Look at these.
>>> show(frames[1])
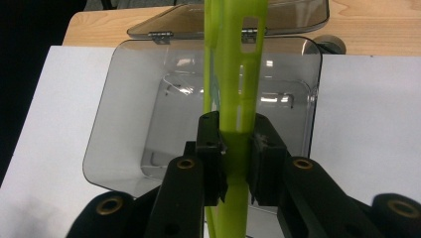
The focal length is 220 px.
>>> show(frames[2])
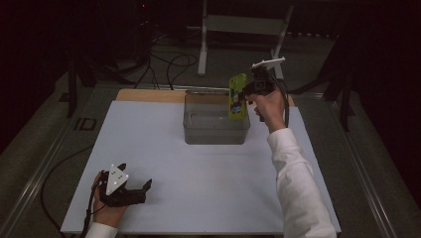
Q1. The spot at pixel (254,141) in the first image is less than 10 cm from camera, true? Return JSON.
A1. {"result": true}

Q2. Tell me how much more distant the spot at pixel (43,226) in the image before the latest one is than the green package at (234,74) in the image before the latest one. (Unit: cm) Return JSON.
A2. {"result_cm": 29.6}

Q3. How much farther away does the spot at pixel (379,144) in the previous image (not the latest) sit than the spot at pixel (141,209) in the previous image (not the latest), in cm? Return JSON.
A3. {"result_cm": 16.4}

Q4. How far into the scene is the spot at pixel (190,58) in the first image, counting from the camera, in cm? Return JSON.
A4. {"result_cm": 33.2}

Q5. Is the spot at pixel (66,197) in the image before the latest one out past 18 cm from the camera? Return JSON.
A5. {"result": true}

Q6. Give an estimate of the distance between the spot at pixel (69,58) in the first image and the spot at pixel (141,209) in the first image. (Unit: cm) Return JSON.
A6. {"result_cm": 48.9}

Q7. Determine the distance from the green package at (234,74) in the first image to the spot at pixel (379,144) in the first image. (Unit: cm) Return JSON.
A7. {"result_cm": 23.3}

